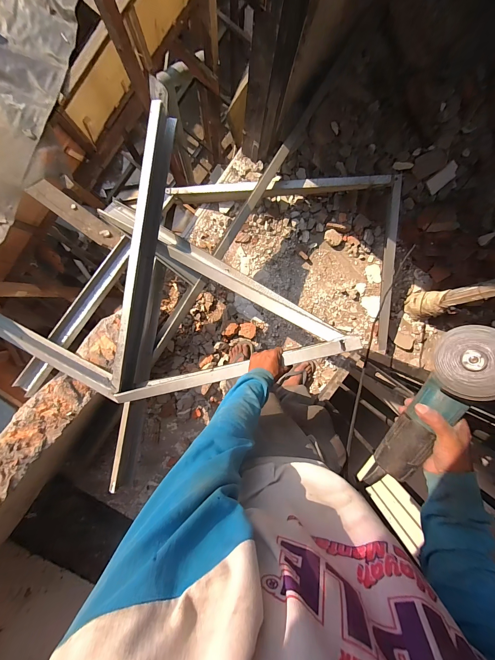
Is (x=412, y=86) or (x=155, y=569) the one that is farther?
(x=412, y=86)

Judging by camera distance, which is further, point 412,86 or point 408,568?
point 412,86

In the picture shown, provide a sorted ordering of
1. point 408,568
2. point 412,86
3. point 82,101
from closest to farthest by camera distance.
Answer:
point 408,568
point 412,86
point 82,101

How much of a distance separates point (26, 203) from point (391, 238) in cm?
192.0

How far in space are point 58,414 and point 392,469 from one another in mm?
1011

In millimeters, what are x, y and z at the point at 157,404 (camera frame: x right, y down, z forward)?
(-438, 362, 1298)

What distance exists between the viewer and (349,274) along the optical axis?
1309 mm

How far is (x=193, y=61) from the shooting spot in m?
1.661

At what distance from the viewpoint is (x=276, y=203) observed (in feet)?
3.995

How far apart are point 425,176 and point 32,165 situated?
5.725 feet

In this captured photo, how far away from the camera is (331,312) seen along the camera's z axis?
132.8cm

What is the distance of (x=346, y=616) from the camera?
20.3 cm

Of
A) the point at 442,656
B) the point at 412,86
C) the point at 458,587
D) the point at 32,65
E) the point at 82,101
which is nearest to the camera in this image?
the point at 442,656

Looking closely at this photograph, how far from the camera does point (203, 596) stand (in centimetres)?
19.1

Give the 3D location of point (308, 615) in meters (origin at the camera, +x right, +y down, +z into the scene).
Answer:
(0.043, 0.204, 0.190)

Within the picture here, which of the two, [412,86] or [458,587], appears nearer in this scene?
[458,587]

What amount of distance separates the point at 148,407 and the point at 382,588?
4.001ft

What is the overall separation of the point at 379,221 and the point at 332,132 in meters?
0.434

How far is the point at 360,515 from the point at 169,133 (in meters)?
1.011

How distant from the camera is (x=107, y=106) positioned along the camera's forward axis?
147.4 centimetres

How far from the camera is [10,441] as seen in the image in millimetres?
842

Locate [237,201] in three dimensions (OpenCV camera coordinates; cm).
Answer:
(-4.4, -58.5, 121.1)

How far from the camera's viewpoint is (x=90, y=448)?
121.2 cm
